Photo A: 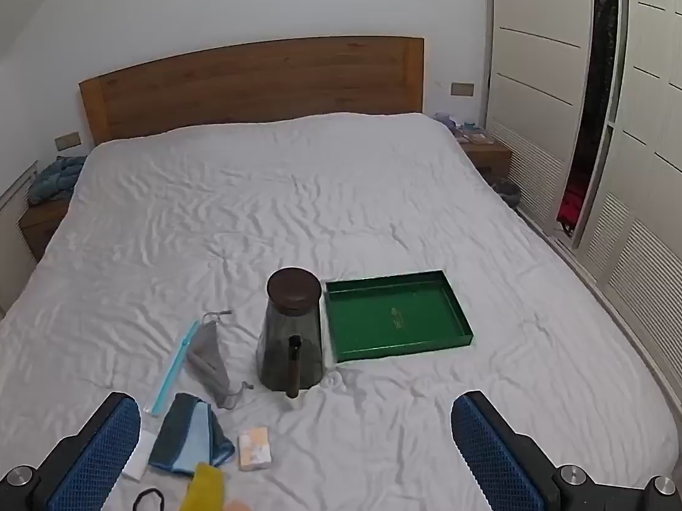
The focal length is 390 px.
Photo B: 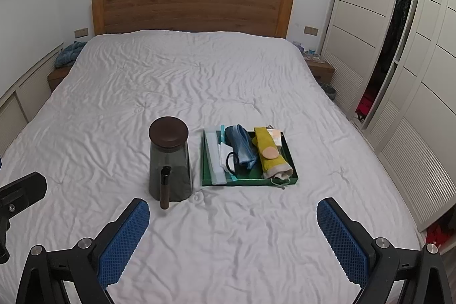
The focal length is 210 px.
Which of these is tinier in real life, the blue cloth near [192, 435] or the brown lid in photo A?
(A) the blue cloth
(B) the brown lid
B
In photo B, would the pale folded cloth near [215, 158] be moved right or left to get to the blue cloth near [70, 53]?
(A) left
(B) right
A
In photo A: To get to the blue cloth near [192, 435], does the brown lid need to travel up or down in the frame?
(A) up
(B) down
B
